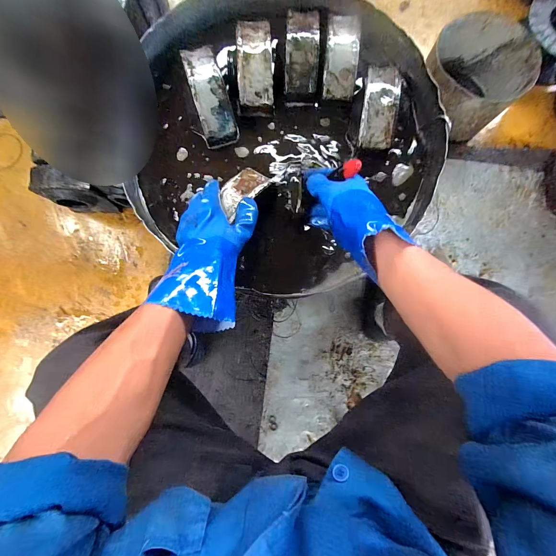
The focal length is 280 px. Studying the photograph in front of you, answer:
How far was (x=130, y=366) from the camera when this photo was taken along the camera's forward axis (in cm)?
27.7

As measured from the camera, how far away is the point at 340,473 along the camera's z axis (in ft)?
1.09

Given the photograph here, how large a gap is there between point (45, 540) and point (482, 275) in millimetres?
1036

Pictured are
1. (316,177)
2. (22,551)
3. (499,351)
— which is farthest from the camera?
(316,177)

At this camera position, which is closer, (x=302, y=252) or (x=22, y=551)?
(x=22, y=551)

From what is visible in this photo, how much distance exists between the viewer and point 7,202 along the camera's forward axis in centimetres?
81.7

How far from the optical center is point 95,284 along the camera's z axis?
82.8 cm

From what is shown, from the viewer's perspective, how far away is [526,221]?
2.848ft

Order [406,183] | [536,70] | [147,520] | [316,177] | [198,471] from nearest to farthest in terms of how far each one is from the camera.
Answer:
[147,520], [198,471], [316,177], [406,183], [536,70]

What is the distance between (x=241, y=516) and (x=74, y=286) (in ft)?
2.74

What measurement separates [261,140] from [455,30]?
2.476 ft

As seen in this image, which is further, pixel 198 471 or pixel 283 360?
pixel 283 360

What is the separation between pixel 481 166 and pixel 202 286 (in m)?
0.92

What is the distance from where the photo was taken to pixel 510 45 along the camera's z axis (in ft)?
2.59

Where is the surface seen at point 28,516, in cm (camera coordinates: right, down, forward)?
(-16.8, 16.1, 18.8)

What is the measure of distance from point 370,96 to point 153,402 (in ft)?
1.86

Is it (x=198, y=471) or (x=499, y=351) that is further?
(x=198, y=471)

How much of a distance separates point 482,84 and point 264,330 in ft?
3.32

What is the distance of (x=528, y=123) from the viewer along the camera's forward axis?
0.93m

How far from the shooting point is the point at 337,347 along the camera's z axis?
804 millimetres

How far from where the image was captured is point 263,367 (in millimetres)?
803

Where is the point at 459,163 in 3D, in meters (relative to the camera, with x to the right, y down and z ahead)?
(0.540, -0.341, 0.829)

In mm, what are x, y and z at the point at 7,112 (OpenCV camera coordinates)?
(-712, -434, 734)
